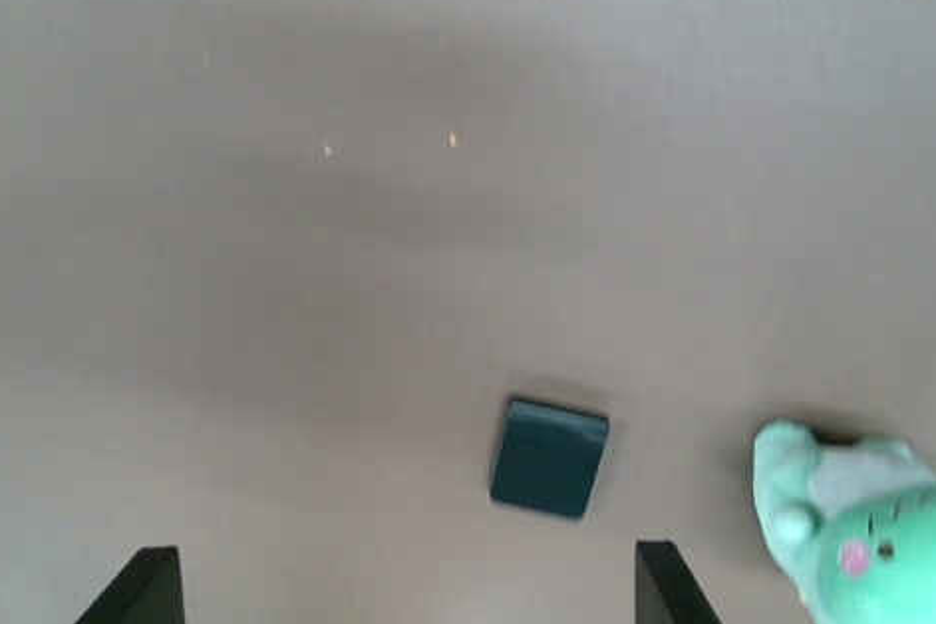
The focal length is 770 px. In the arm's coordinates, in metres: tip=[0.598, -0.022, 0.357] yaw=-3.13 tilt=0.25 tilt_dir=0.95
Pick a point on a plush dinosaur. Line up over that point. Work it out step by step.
Plush dinosaur: pixel (917, 583)
Spot straight below the gripper: (519, 197)
Offset right in the picture ≈ 0.206 m
Offset up in the picture ≈ -0.150 m
Picture right, in the arm's axes = (cos(yaw), sin(yaw)) = (cos(-3.13), sin(-3.13)) = (-1.000, -0.012)
Picture up, in the arm's axes = (-sin(yaw), cos(yaw)) = (0.012, -1.000)
Move = offset right × picture right + offset up × picture up = 0.206 × (-1.000, -0.012) + (-0.150) × (0.012, -1.000) = (-0.208, 0.148) m
Goal = tip + move = (0.598, -0.022) + (-0.208, 0.148) = (0.390, 0.126) m
Distance to move = √((-0.208)² + 0.148²) = 0.255 m
Already lined up (within 0.02 m)? 0.255 ≥ 0.02, so no
